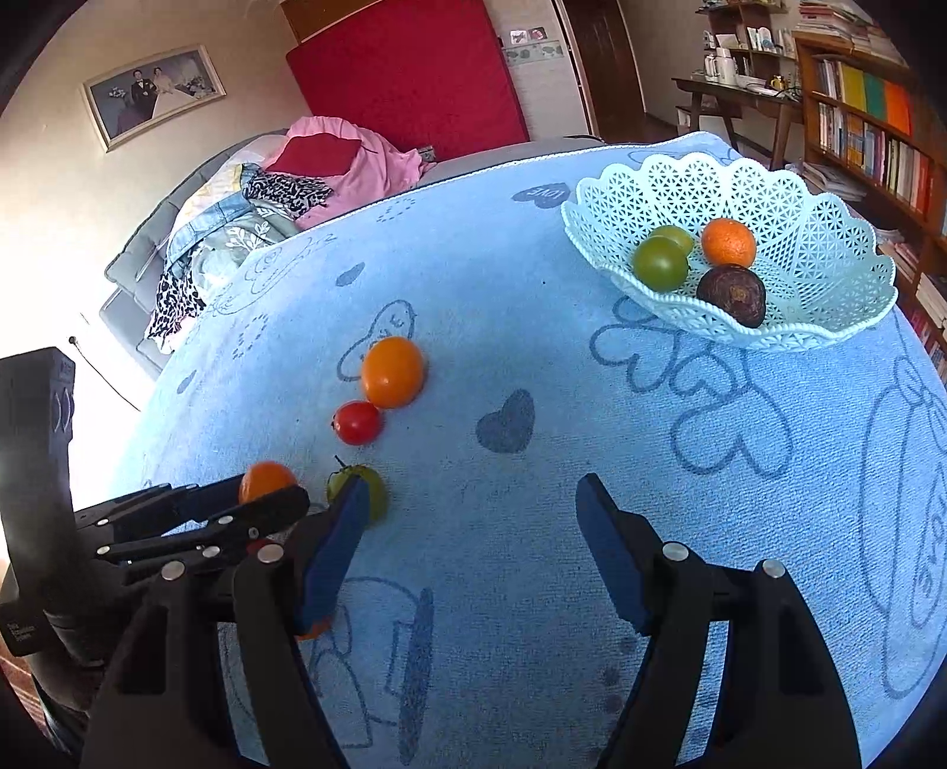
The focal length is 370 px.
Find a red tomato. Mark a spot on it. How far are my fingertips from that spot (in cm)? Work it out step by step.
Where the fingertips would meet: pixel (472, 488), depth ≈ 12.9 cm
Red tomato: pixel (356, 423), depth ≈ 19.5 cm
Forward = object depth - fingertip depth = 19.5 - 12.9 = 6.6 cm
Right of the fingertips ≈ -6.3 cm
Down from the fingertips ≈ -1.7 cm
Total distance = sqrt(forward^2 + right^2 + down^2) = sqrt(6.6^2 + (-6.3)^2 + (-1.7)^2) = 9.3 cm
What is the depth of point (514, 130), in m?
2.392
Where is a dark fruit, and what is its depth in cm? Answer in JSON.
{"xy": [728, 287], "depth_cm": 15.1}
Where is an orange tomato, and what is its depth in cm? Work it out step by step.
Pixel: (392, 370)
Opposite edges: (393, 336), (393, 408)
Size in pixels = 408 - 336 = 72 px
Real size ≈ 4.2 cm
Distance = focal length * real size / size in pixels = 370 * 4.2 / 72 = 21.6 cm
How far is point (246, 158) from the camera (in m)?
1.437
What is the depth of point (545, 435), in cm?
17.4
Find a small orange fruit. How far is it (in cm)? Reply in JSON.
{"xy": [728, 241], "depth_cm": 16.9}
